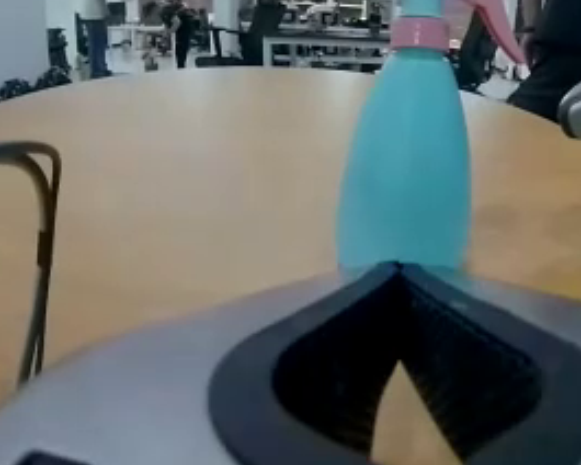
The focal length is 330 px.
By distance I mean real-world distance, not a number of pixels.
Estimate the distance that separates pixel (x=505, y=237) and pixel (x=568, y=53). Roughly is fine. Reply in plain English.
distance from pixel (x=505, y=237) to pixel (x=568, y=53) is roughly 78cm
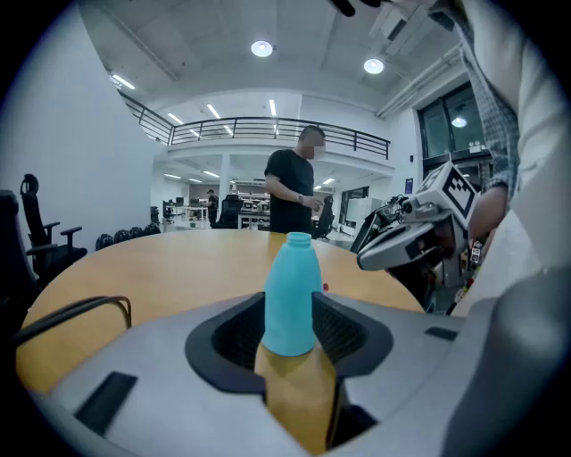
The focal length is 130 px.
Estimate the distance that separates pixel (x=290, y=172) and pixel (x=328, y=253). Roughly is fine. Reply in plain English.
distance from pixel (x=290, y=172) to pixel (x=328, y=253) is roughly 63cm
